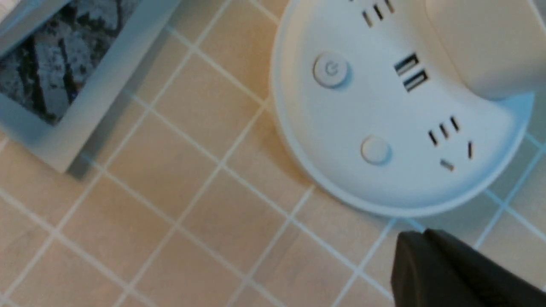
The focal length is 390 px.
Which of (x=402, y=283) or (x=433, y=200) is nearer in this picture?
(x=402, y=283)

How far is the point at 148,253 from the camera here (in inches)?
8.12

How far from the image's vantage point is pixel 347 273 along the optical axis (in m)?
0.216

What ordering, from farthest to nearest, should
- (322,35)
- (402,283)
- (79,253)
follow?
1. (79,253)
2. (322,35)
3. (402,283)

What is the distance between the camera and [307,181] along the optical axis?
0.700 ft

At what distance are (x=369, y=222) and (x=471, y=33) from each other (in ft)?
0.353

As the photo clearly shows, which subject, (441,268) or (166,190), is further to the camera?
(166,190)

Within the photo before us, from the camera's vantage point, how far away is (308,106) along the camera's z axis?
0.601 feet

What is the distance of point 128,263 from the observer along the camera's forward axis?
0.205m

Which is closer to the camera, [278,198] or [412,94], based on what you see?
[412,94]

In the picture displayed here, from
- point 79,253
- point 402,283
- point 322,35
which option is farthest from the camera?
point 79,253

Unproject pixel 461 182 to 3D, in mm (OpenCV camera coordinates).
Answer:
(88, 11, 190)

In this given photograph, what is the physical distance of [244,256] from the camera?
21.1 centimetres

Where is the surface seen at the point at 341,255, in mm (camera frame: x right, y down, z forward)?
(34, 53, 215)

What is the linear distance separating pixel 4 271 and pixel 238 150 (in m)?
0.136

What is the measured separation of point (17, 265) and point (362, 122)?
7.48 inches

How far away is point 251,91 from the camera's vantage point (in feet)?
0.690

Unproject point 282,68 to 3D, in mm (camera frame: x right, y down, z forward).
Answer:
(1, -44, 184)

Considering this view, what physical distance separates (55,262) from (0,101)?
8.7 centimetres

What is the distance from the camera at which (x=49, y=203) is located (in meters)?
0.201

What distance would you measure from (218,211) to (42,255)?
0.304 ft

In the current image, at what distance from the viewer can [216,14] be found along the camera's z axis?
208mm

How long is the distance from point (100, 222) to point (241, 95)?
3.93 inches
